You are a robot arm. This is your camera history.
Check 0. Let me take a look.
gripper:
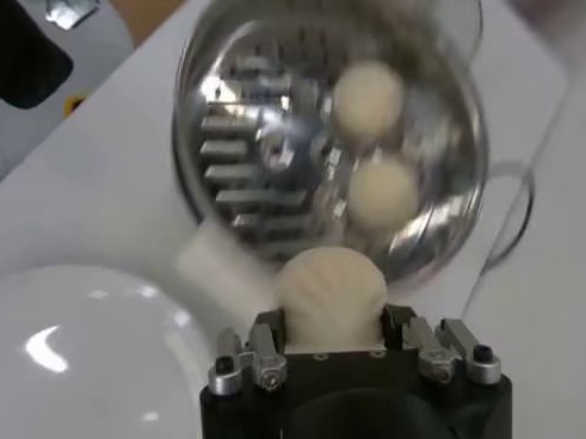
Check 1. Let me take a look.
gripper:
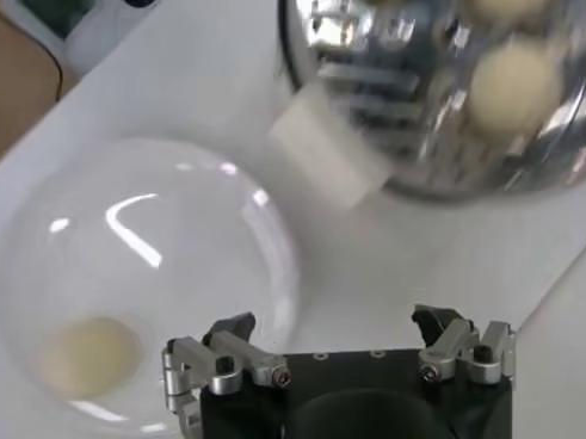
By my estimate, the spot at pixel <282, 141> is 27.6 cm from the camera.
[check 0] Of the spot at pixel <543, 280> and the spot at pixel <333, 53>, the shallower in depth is the spot at pixel <333, 53>.
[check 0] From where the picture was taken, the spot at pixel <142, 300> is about 45.5 cm away.
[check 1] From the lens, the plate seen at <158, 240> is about 44.7 cm away.
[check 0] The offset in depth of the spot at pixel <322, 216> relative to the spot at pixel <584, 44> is -41.0 cm.
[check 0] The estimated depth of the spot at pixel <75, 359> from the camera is 43.7 cm.
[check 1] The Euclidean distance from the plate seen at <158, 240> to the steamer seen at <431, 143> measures 30.5 cm.
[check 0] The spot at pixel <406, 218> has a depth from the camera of 39.7 cm.
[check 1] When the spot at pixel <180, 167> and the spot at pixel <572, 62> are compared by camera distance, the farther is the spot at pixel <180, 167>.
